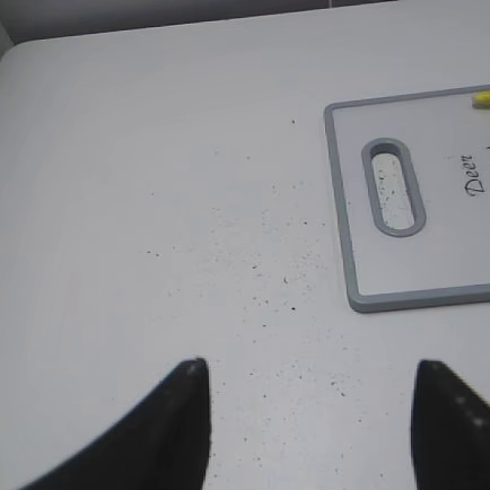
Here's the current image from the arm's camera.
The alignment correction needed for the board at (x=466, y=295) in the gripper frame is 110 millimetres right and 87 millimetres down.
